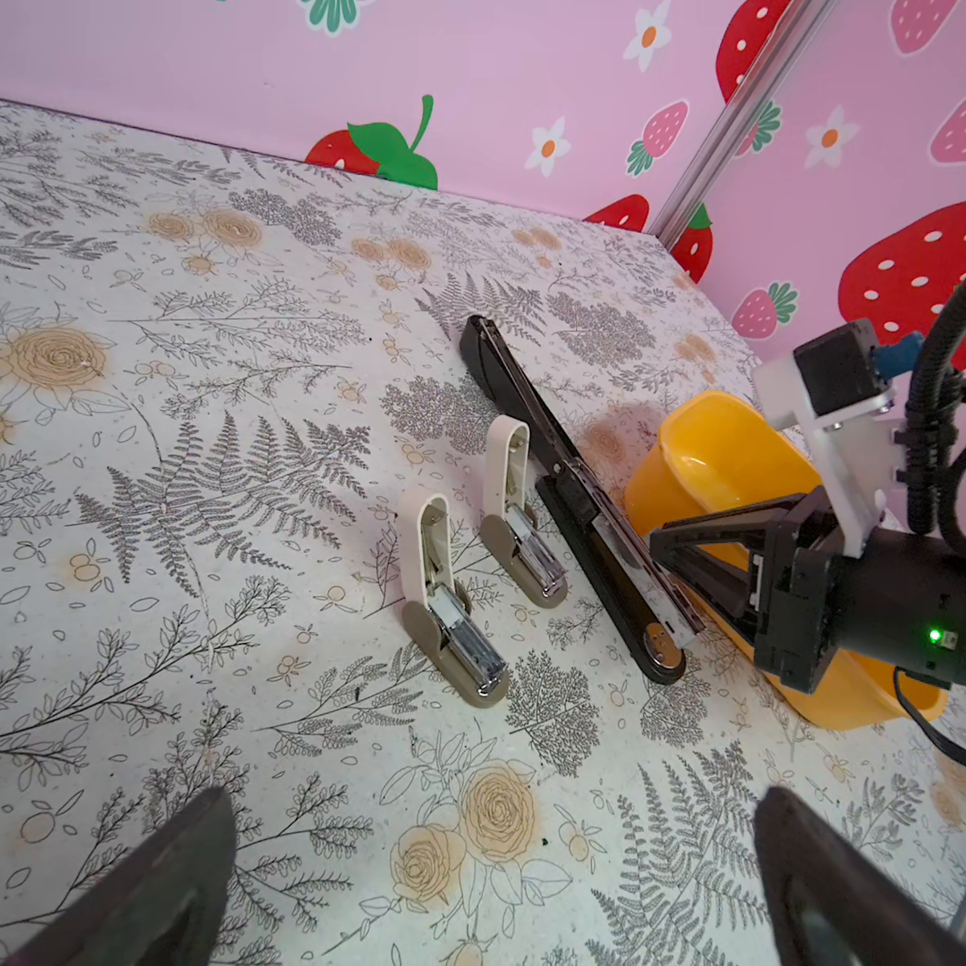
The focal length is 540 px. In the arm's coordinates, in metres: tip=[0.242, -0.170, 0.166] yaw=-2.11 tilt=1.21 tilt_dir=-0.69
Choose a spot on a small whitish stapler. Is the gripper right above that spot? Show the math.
Small whitish stapler: at (438, 621)
Where the gripper would land: (332, 924)
Gap right in the picture ~ 0.027 m
Gap up in the picture ~ 0.115 m
Picture right, in the arm's axes = (cos(yaw), sin(yaw)) = (cos(-2.11), sin(-2.11)) = (-0.513, -0.858)
Picture up, in the arm's axes = (-sin(yaw), cos(yaw)) = (0.858, -0.513)
Move = gap right * picture right + gap up * picture up = 0.027 * (-0.513, -0.858) + 0.115 * (0.858, -0.513) = (0.085, -0.082) m
Goal = tip + move = (0.242, -0.170) + (0.085, -0.082) = (0.327, -0.252) m
Distance to move = sqrt(0.085**2 + (-0.082)**2) = 0.118 m
Lined up (within 0.02 m)? 0.118 >= 0.02, so no
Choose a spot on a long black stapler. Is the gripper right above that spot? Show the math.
Long black stapler: at (653, 615)
Where the gripper would land: (332, 924)
Gap right in the picture ~ 0.173 m
Gap up in the picture ~ 0.156 m
Picture right, in the arm's axes = (cos(yaw), sin(yaw)) = (cos(-2.11), sin(-2.11)) = (-0.513, -0.858)
Picture up, in the arm's axes = (-sin(yaw), cos(yaw)) = (0.858, -0.513)
Move = gap right * picture right + gap up * picture up = 0.173 * (-0.513, -0.858) + 0.156 * (0.858, -0.513) = (0.045, -0.228) m
Goal = tip + move = (0.242, -0.170) + (0.045, -0.228) = (0.287, -0.398) m
Distance to move = sqrt(0.045**2 + (-0.228)**2) = 0.232 m
Lined up (within 0.02 m)? 0.232 >= 0.02, so no
